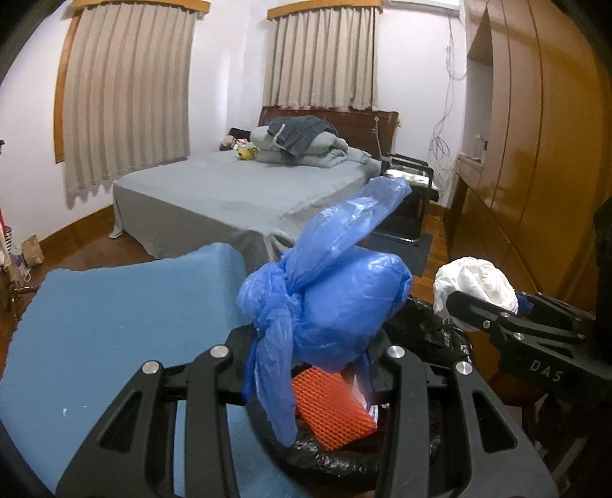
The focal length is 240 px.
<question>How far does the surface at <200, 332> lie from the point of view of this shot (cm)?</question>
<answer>32</answer>
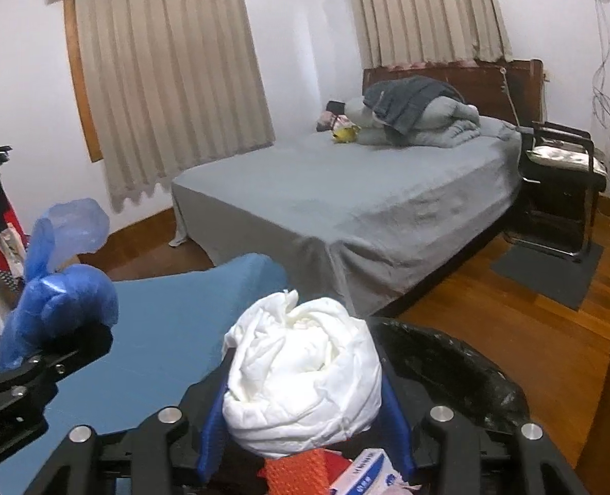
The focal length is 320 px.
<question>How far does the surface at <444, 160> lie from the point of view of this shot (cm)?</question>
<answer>127</answer>
